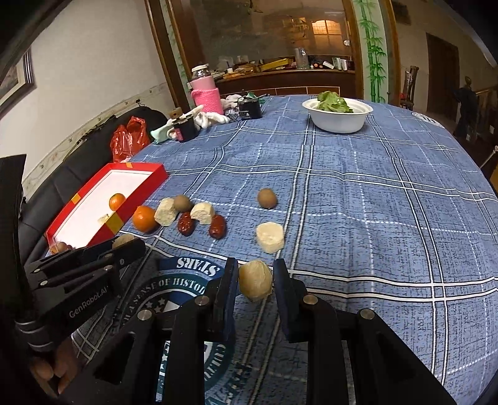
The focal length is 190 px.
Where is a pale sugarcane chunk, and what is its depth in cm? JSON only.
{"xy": [255, 279], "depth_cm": 11.8}
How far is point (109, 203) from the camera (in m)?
0.259
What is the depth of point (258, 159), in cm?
29.7
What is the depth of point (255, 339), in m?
0.121
